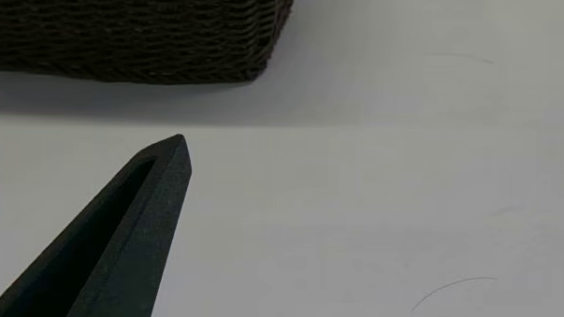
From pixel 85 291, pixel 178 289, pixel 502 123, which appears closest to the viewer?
pixel 85 291

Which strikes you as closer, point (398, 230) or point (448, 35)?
point (398, 230)

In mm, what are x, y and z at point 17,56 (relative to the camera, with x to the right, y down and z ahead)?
(-182, -70, 422)

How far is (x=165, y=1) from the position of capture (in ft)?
1.192

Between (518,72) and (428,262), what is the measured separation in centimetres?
20.8

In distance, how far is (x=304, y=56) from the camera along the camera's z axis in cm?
44.1

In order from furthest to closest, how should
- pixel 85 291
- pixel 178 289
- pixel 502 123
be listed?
pixel 502 123
pixel 178 289
pixel 85 291

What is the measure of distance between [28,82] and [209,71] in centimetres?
12.9

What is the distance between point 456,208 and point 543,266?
0.176ft

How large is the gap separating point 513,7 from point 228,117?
0.288 m

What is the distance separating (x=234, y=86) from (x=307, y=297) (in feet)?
0.611

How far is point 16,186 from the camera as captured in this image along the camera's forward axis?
0.329m

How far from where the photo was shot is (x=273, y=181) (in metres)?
0.328

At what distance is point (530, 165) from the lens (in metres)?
0.338

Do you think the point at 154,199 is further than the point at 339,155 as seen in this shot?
No

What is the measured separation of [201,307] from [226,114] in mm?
153

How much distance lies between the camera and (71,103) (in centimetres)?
39.7

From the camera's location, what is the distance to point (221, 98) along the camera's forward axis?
0.396m

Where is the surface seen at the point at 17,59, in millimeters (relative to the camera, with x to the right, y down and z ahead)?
(-183, -69, 423)

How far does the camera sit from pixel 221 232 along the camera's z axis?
297mm

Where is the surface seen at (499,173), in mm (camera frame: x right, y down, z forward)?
(122, 8, 331)

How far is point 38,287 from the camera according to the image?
0.087 metres

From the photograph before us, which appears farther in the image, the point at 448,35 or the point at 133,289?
the point at 448,35
